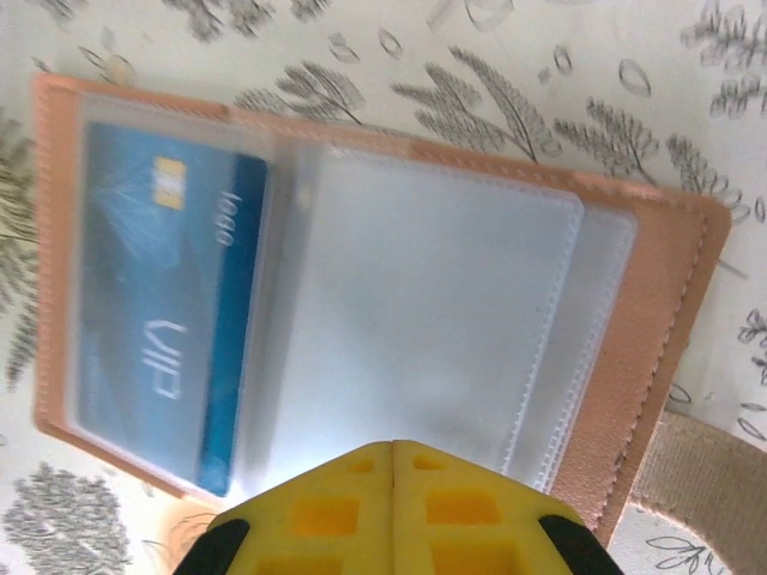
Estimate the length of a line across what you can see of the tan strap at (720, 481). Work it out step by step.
Actual span ≈ 2.1 cm
Edge pixels: (695, 532), (741, 440)
Apparent span = √((741 − 695)² + (532 − 440)²) = 103 px
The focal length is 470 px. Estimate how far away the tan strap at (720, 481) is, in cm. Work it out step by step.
Distance from the camera = focal length × actual span ÷ apparent span = 470 × 2.1 ÷ 103 = 9.6 cm
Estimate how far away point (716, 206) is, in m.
0.084
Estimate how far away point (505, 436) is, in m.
0.103
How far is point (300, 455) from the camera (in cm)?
12.1
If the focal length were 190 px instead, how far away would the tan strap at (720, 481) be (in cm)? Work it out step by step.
Distance from the camera = focal length × actual span ÷ apparent span = 190 × 2.1 ÷ 103 = 3.9 cm
